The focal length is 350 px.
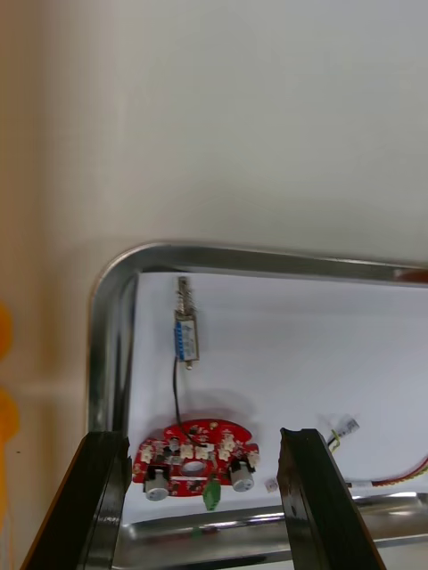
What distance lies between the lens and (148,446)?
0.783 feet

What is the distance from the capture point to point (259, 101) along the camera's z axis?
0.195m

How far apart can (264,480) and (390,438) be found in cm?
11.9

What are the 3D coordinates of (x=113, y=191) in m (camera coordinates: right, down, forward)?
(-0.051, -0.047, 0.195)

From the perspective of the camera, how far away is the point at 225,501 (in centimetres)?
29.1

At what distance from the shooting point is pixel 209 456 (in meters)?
0.255

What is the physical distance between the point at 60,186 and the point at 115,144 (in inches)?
1.47

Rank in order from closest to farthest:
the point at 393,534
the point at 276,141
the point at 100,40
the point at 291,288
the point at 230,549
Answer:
the point at 100,40 → the point at 276,141 → the point at 291,288 → the point at 230,549 → the point at 393,534

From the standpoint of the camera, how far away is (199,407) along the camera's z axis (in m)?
0.251

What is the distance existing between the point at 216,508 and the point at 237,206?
0.252 metres

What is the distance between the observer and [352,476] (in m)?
0.312

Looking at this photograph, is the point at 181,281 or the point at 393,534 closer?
the point at 181,281

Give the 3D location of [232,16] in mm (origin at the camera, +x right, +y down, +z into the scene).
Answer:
(14, -135, 179)

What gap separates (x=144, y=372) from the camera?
0.762ft

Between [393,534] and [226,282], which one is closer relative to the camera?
[226,282]

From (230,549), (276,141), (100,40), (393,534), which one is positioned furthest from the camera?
(393,534)

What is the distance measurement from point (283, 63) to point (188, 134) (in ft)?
0.215

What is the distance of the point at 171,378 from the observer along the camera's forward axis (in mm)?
238

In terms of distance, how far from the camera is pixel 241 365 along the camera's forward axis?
0.247m

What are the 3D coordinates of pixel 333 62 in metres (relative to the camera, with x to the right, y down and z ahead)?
(0.073, -0.122, 0.197)

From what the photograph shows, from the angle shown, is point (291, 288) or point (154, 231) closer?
point (154, 231)

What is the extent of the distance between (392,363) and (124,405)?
0.209 metres

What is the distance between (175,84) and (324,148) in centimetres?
9.6
